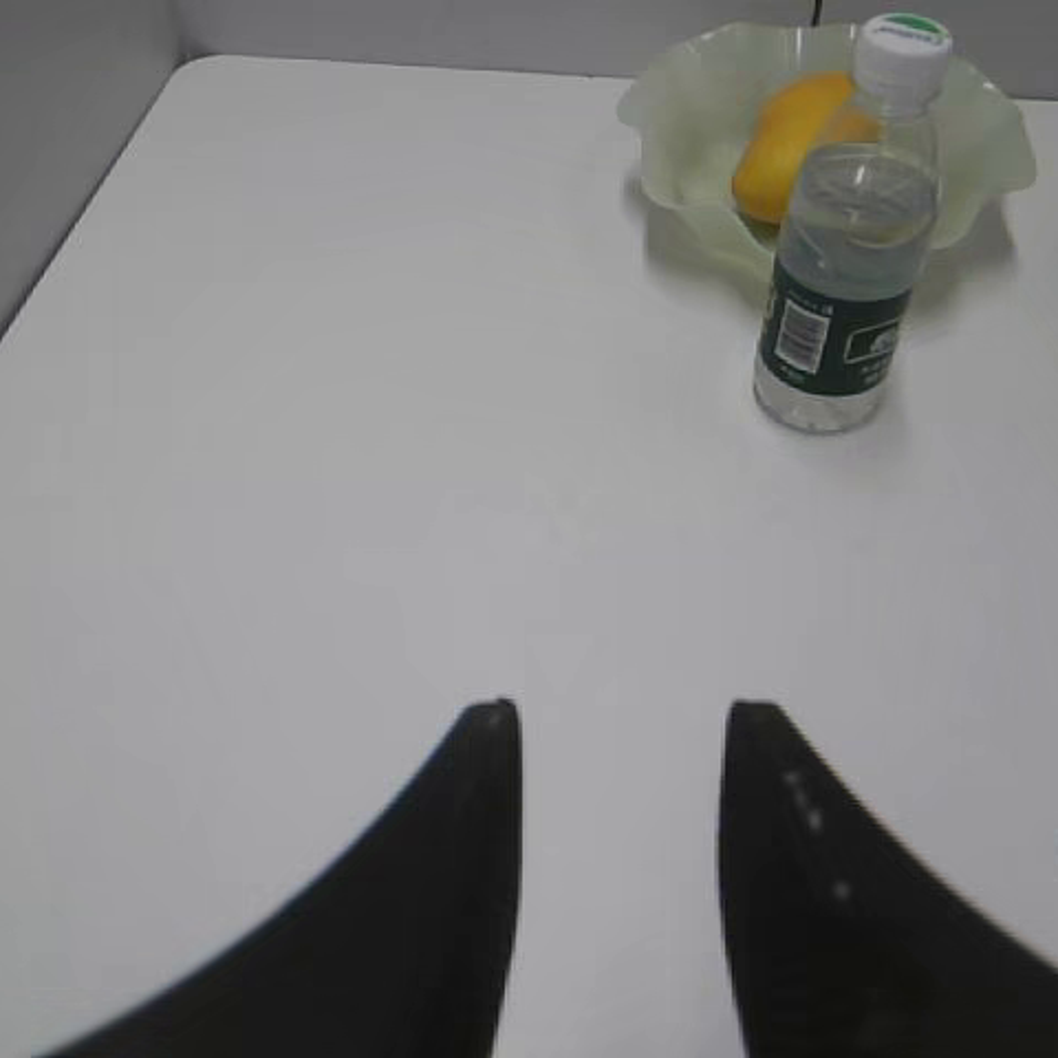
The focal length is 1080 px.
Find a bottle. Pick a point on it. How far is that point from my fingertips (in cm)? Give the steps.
Where the fingertips would meet: at (620, 808), depth ~ 12.0 cm
Bottle: at (862, 214), depth ~ 40.8 cm
Ahead = object depth - fingertip depth = 40.8 - 12.0 = 28.8 cm
Right of the fingertips ~ 9.8 cm
Down from the fingertips ~ -13.8 cm
Distance = sqrt(ahead**2 + right**2 + down**2) = sqrt(28.8**2 + 9.8**2 + (-13.8)**2) = 33.4 cm
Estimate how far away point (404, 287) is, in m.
0.548
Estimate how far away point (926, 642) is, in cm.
41.6
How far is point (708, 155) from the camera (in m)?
0.614
